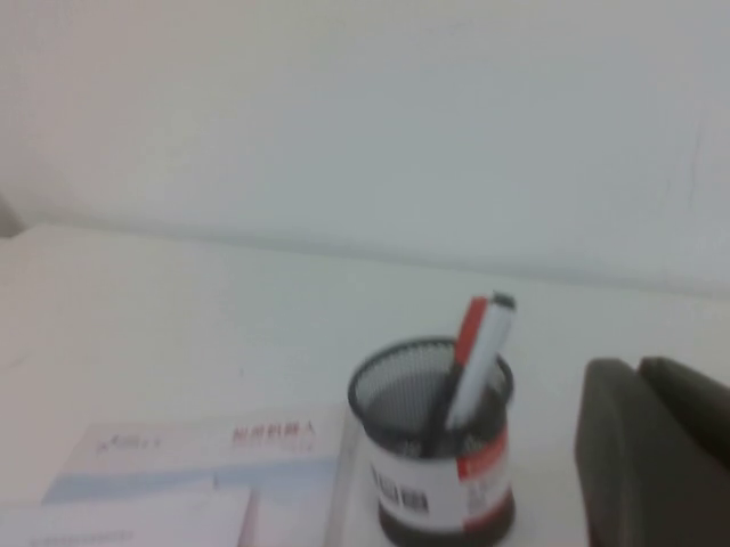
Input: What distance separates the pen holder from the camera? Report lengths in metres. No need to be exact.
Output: 0.36 m
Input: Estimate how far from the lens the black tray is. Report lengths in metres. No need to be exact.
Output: not in frame
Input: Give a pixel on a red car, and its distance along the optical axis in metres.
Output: red car not found
